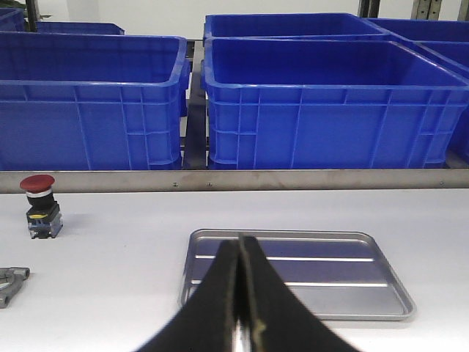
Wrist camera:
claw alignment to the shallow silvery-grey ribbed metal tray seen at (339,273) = 118 mm right, then 188 mm down
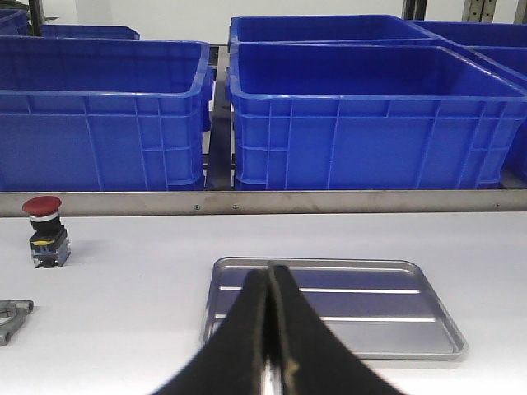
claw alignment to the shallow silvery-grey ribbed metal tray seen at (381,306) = 118 mm right, then 188 mm down
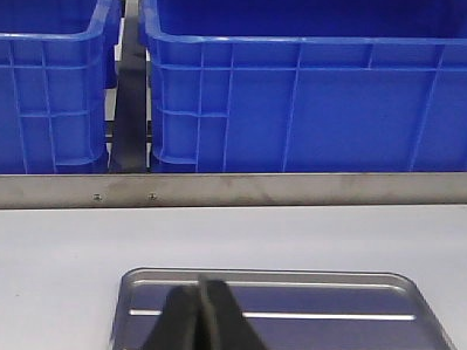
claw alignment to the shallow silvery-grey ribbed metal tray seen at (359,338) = 118 mm right, then 187 mm down
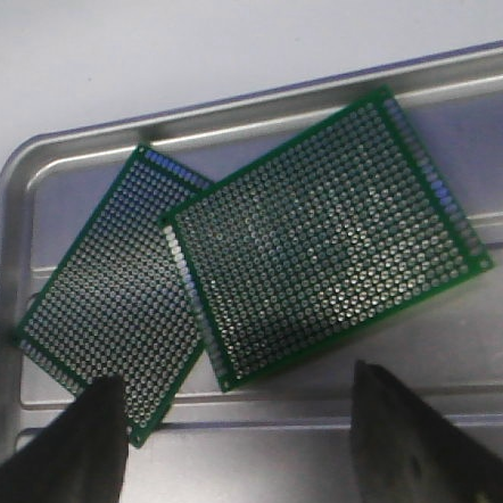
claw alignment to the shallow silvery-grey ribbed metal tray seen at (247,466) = 2 mm right, then 37 mm down
